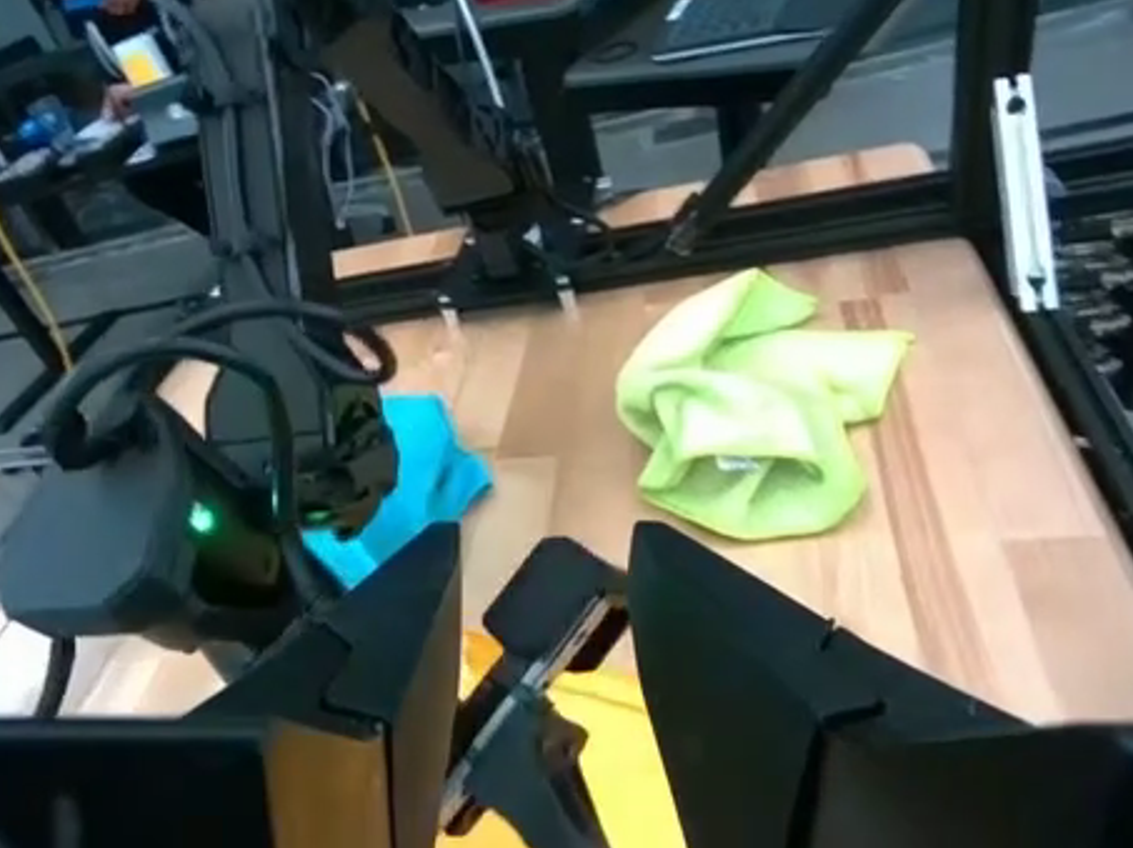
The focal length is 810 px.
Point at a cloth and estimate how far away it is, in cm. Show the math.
Pixel: (744, 391)
Edge pixels: (630, 355), (851, 450)
Size in pixels = √((851 − 630)² + (450 − 355)²) = 241 px
Real size ≈ 14.5 cm
Depth = focal length × real size / size in pixels = 810 × 14.5 / 241 = 48.7 cm
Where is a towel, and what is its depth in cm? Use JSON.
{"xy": [443, 476], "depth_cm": 52.8}
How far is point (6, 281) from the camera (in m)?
2.834
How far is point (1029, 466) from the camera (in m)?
0.429
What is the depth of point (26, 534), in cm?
25.3
